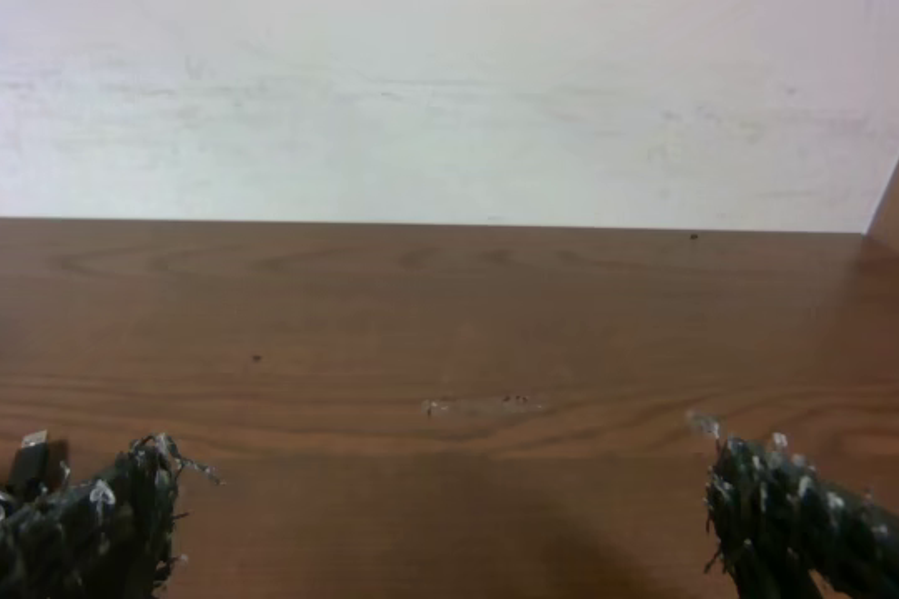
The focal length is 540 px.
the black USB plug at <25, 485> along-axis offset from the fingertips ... 137 mm.
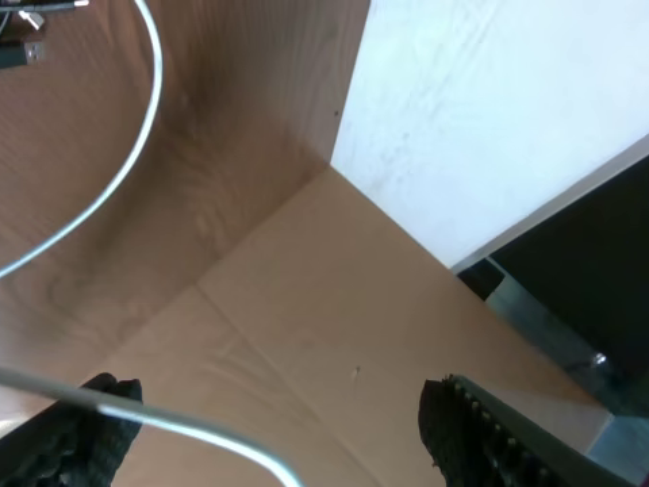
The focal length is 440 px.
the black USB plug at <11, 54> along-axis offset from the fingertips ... 214 mm.
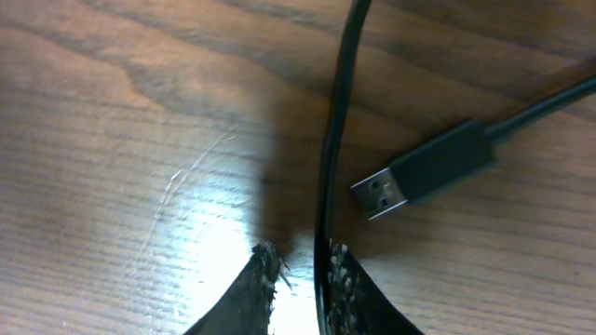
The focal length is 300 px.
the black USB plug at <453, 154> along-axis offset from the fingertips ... 14 mm.
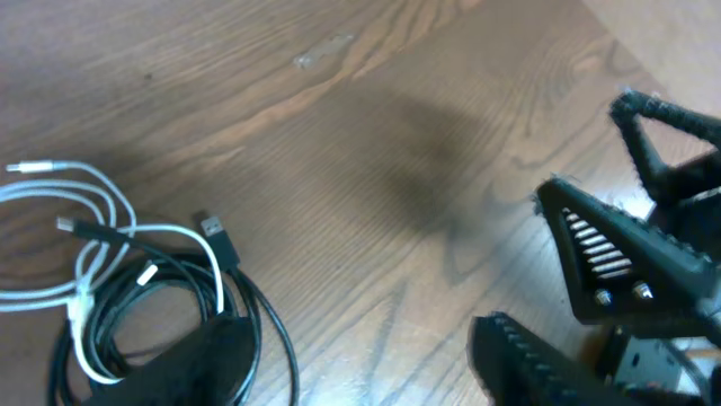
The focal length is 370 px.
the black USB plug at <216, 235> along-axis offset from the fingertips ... 155 mm.
